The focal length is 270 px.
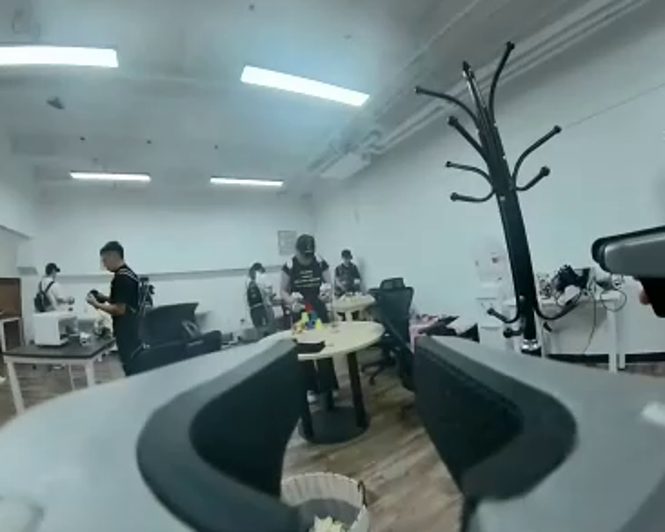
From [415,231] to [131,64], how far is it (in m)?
3.97

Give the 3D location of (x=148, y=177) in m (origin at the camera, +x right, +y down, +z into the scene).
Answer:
(-2.684, -1.164, 3.414)

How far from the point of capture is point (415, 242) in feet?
11.75

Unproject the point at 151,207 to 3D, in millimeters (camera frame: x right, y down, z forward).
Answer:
(-3342, -937, 4499)

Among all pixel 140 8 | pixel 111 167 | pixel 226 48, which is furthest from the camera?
pixel 111 167

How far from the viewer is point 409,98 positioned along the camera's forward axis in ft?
9.77

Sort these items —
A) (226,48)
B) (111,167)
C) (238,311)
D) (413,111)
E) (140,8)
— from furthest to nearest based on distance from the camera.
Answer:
(238,311) → (111,167) → (413,111) → (226,48) → (140,8)

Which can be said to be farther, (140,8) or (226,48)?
(226,48)

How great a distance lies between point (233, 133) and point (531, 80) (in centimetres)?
385.6

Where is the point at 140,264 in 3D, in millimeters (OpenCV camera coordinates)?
(-3393, 93, 4417)

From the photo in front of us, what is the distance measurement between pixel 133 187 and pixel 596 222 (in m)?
6.49

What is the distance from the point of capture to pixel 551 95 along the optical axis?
1724 mm

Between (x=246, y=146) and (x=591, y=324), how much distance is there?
4927mm

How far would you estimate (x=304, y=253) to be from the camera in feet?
8.57

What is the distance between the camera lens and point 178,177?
176.92 inches

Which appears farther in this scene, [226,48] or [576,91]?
[226,48]

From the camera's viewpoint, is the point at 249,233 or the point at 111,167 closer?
the point at 111,167

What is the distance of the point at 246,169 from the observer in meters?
4.84

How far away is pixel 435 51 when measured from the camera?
2.17m

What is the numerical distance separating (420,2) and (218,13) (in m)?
1.97

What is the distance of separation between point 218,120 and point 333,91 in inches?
78.27

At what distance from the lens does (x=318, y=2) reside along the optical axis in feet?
5.82

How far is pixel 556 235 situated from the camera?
200.6 cm
